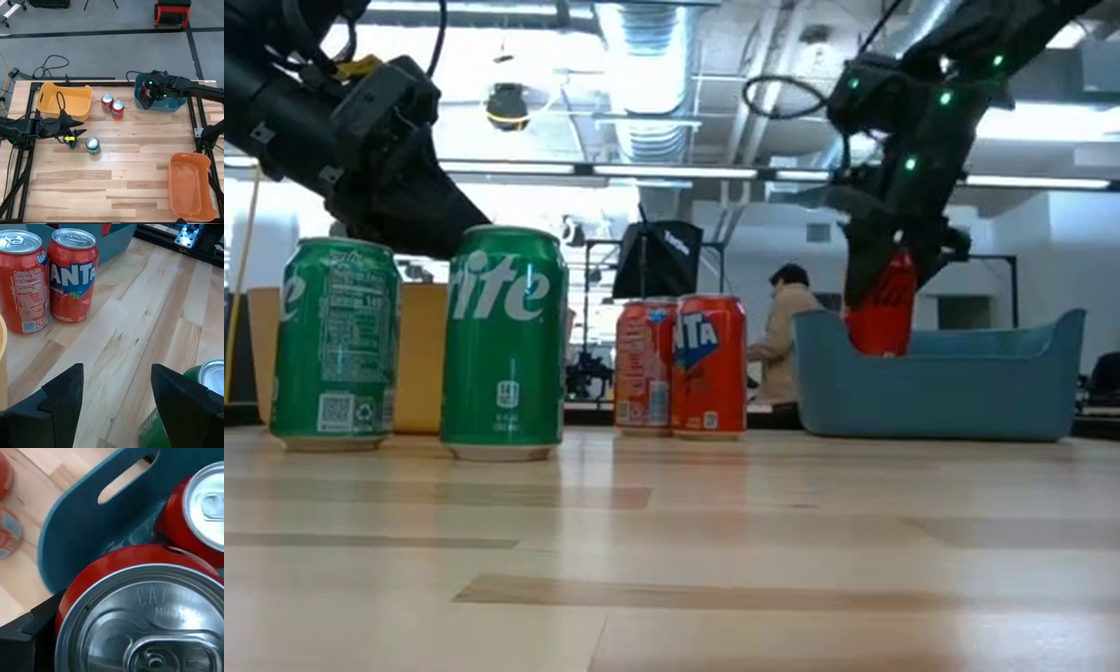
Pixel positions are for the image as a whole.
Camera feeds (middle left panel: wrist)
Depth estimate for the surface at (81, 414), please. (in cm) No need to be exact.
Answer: 22 cm.
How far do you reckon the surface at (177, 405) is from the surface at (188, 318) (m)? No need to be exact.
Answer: 0.34 m.
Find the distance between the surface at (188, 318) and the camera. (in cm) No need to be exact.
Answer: 39 cm.
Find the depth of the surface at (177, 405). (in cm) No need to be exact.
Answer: 8 cm.
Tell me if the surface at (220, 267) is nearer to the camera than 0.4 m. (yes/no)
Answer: No.
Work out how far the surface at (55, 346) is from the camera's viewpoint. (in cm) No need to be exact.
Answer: 28 cm.
